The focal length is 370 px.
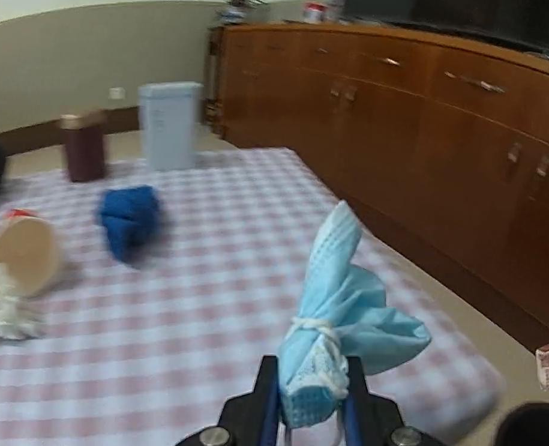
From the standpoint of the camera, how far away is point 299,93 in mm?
1592

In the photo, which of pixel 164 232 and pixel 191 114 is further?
pixel 191 114

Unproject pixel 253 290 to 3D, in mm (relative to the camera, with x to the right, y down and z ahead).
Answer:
(-17, 53, 290)

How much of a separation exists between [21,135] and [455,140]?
2.625 m

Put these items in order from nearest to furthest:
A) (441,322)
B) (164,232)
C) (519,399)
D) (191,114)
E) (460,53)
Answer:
(441,322) < (164,232) < (191,114) < (519,399) < (460,53)

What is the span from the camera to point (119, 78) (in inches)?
92.31

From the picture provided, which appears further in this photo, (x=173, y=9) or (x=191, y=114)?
(x=173, y=9)

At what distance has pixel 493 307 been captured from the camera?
0.931 m

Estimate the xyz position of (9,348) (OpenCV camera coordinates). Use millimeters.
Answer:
(-202, 84, 212)

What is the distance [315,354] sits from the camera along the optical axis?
10.3 cm

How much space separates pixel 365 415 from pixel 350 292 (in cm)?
5.2

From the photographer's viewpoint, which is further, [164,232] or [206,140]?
[206,140]

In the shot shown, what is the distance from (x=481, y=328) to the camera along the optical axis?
918mm

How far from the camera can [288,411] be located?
9.4cm

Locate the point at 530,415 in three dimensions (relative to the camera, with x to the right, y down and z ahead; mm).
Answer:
(398, 289, 409)

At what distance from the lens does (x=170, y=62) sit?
8.114 ft

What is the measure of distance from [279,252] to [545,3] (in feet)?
4.050

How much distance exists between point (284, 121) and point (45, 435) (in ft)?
5.586

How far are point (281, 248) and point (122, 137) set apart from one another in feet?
7.949

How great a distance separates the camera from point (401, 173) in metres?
1.178

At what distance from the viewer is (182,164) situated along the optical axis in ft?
1.734

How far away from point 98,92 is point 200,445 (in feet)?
9.068

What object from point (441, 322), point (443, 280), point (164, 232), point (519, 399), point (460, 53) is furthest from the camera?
point (443, 280)
